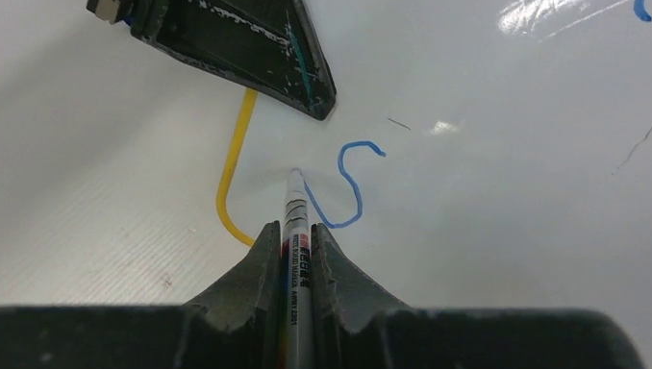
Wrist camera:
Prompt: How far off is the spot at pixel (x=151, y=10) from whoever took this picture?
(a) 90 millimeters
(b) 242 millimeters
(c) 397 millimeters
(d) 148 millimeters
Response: d

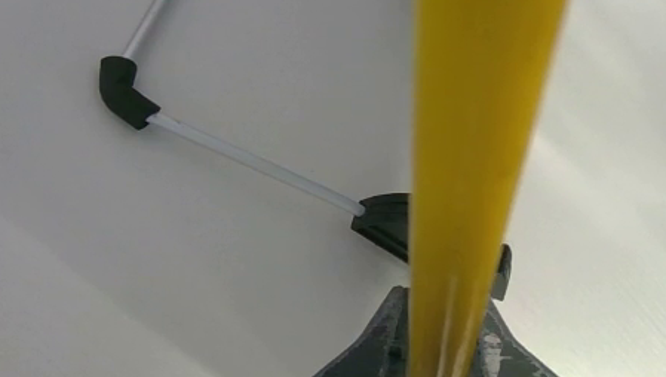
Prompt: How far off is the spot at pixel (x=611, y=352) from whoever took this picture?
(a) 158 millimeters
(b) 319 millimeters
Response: b

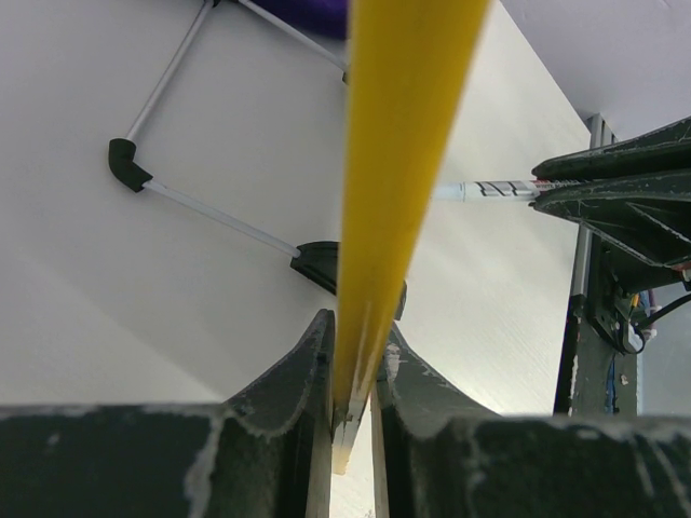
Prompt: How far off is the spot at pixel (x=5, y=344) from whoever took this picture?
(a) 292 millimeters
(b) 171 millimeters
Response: b

